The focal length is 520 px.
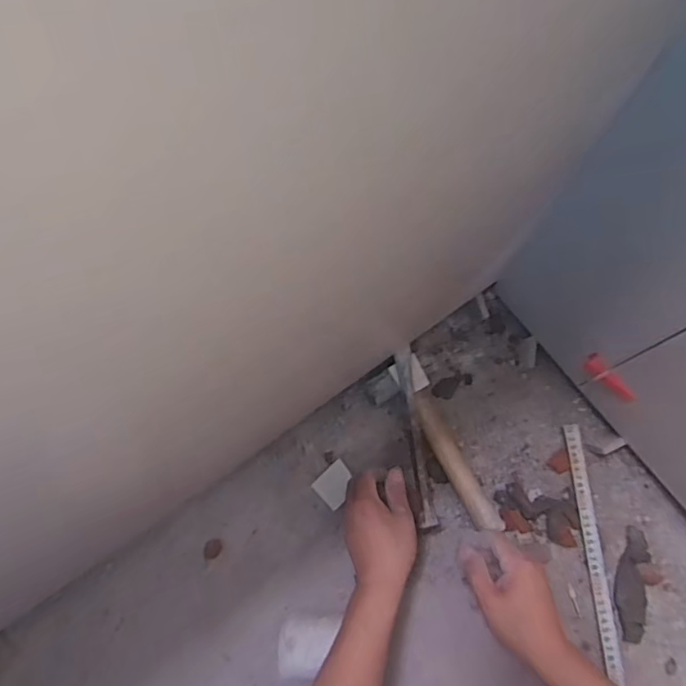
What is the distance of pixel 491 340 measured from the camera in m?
0.758

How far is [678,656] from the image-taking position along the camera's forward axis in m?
0.638

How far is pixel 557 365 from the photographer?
0.717m

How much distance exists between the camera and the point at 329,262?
0.671 meters

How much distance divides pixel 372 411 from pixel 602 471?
31.9cm

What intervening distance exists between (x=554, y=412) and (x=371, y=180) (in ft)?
1.346

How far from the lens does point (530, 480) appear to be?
695 millimetres

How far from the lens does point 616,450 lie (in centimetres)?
71.3

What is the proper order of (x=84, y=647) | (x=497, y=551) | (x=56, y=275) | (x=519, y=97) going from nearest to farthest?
(x=519, y=97)
(x=497, y=551)
(x=84, y=647)
(x=56, y=275)

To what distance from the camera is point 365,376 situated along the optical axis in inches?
27.97

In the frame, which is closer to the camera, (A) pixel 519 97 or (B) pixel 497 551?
(A) pixel 519 97

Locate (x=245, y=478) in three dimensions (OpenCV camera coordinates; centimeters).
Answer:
(-12.4, 17.3, 66.8)

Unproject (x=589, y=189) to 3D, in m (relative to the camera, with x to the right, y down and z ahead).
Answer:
(0.271, -0.168, 0.574)

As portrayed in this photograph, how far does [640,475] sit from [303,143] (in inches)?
24.05

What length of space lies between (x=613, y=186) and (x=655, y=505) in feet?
1.384

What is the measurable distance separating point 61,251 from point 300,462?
0.424 meters

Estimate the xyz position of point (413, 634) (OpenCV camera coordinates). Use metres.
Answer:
(0.086, 0.356, 0.638)

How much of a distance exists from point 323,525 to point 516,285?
1.346 feet

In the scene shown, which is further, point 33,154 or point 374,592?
point 33,154

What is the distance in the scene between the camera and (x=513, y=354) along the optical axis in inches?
29.27

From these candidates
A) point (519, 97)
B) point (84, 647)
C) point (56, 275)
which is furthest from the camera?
point (56, 275)

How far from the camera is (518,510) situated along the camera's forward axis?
66.1 cm

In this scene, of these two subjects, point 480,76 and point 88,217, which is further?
point 88,217
